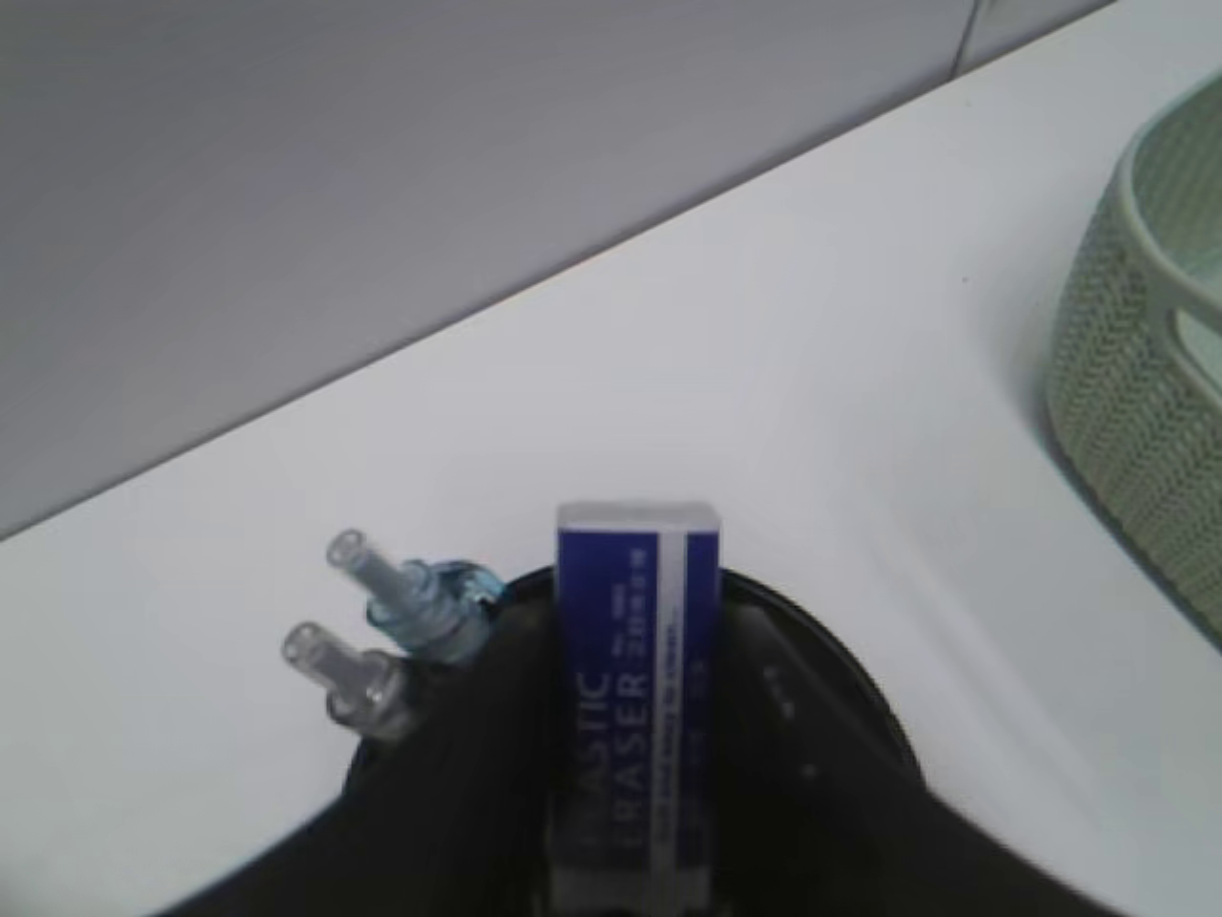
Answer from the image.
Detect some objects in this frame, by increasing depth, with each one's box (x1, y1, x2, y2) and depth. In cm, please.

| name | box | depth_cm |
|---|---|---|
| clear plastic bottle | [283, 623, 420, 743] | 12.0 |
| clear plastic bottle | [327, 529, 504, 665] | 12.6 |
| black round container | [346, 567, 920, 787] | 14.3 |
| light green basket | [1046, 73, 1222, 636] | 21.0 |

